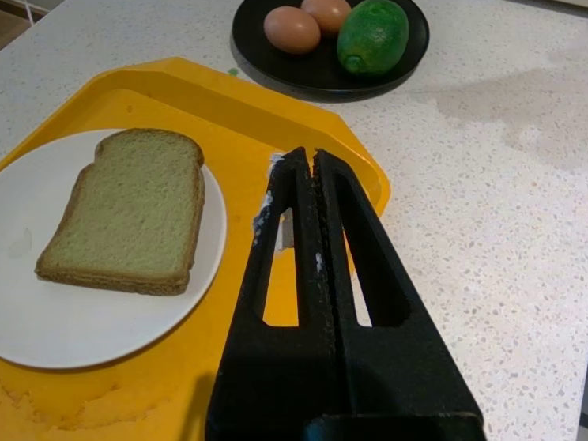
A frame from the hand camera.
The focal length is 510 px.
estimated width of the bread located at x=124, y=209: 4 in
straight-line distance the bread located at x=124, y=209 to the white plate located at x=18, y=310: 4 in
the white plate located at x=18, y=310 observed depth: 14 in
